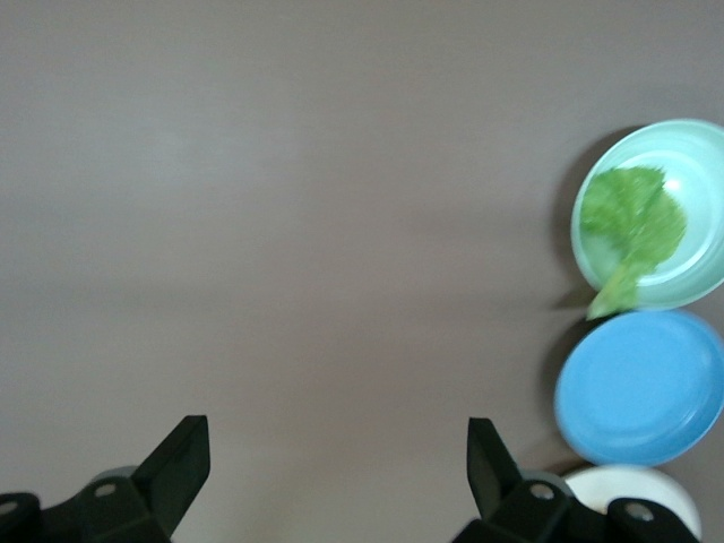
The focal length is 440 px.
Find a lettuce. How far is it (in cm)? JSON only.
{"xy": [634, 226], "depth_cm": 46.6}
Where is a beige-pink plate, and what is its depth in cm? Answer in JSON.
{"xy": [634, 485], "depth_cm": 54.4}
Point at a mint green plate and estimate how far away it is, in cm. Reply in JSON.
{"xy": [697, 152], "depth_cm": 45.3}
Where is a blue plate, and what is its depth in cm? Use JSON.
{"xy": [644, 388], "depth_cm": 52.3}
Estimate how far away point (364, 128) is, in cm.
46.1
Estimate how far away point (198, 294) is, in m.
0.499
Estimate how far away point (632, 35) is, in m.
0.444
